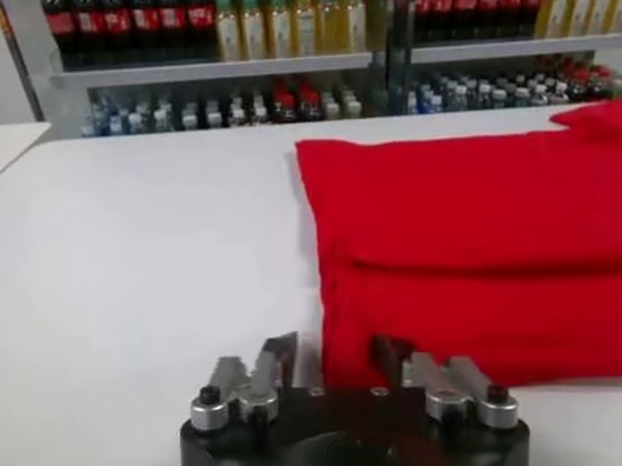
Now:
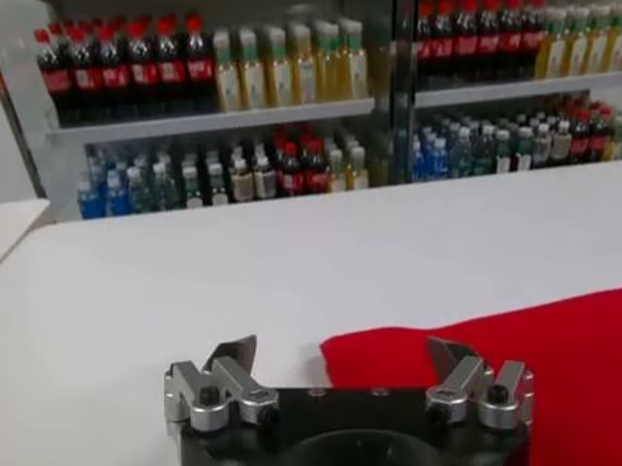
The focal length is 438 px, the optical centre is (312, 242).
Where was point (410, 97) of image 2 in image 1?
[407, 52]
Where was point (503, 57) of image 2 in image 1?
[503, 14]
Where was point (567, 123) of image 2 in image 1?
[564, 85]
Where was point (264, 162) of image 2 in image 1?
[262, 112]
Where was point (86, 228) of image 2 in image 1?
[84, 146]
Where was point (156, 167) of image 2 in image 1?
[157, 114]
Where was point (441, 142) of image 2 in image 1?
[437, 99]
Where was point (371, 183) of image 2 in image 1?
hidden
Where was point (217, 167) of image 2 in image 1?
[217, 116]
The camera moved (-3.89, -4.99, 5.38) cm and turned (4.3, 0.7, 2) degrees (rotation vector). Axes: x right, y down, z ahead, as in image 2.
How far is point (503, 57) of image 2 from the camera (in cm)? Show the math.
In image 1: (503, 14)
Lens distortion: small
With the camera's turn undone = (503, 14) rotated by (-4.3, -0.7, -2) degrees = (483, 49)
Disparity in x = 483 - 503 = -20 px
Pixels from centre = 483 - 312 = 171 px
Depth = (focal length × move right - pixels from centre × move ahead) / disparity = (438 × (-3.89) - 171 × 5.38) / (-20) = (-1703.82 - 919.98) / (-20) = -2623.8 / (-20) = 131.2 cm
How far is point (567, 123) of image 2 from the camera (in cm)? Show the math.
In image 1: (564, 85)
Lens distortion: small
With the camera's turn undone = (564, 85) rotated by (-4.3, -0.7, -2) degrees = (546, 114)
Disparity in x = 546 - 567 = -21 px
Pixels from centre = 546 - 312 = 234 px
Depth = (focal length × move right - pixels from centre × move ahead) / disparity = (438 × (-3.89) - 234 × 5.38) / (-21) = (-1703.82 - 1258.92) / (-21) = -2962.74 / (-21) = 141.1 cm
